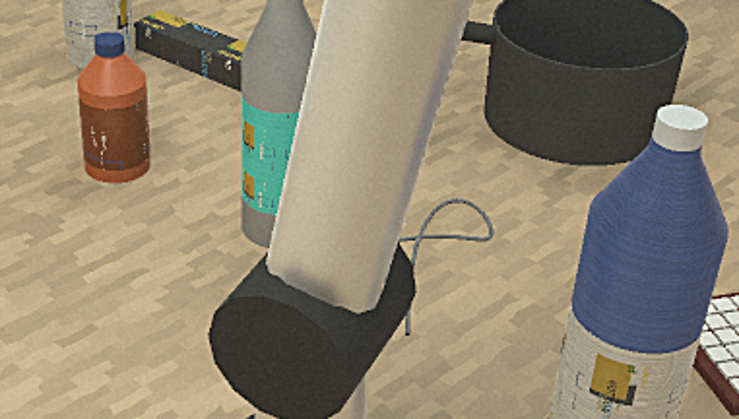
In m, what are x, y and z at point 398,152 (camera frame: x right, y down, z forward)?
(0.016, -0.032, 0.698)

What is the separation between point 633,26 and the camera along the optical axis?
55.76 inches

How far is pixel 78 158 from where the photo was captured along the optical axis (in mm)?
1280

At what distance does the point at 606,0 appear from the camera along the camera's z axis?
141.9cm

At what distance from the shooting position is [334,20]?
661mm

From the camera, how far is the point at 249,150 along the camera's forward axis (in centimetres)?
112.2

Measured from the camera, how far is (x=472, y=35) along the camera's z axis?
4.316ft

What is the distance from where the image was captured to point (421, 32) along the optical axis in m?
0.646

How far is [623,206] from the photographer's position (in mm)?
810

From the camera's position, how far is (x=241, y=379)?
0.805 meters
